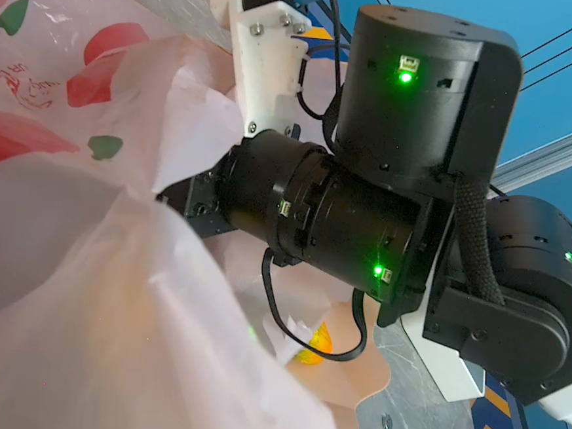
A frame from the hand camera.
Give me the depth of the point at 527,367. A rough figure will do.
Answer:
approximately 0.17 m
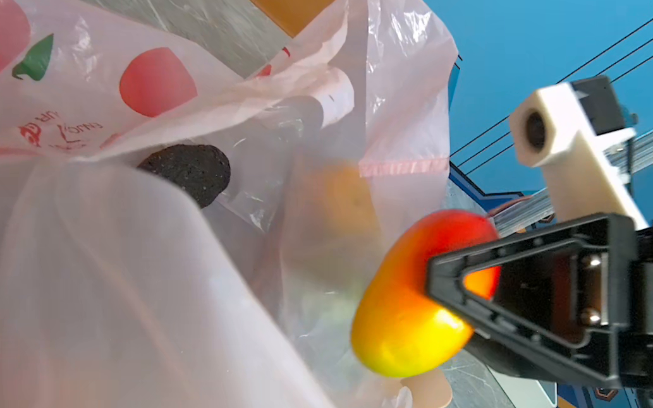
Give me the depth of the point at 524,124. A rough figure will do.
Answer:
approximately 0.22 m
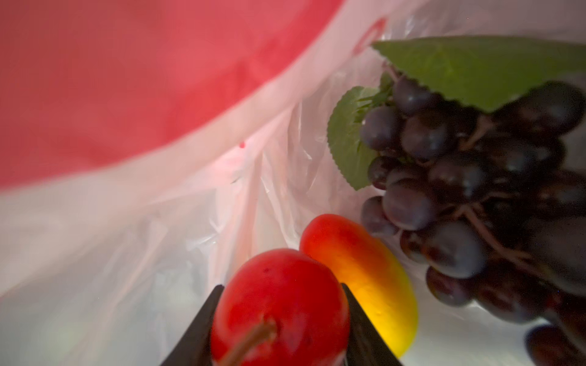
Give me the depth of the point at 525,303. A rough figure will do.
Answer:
approximately 0.07 m
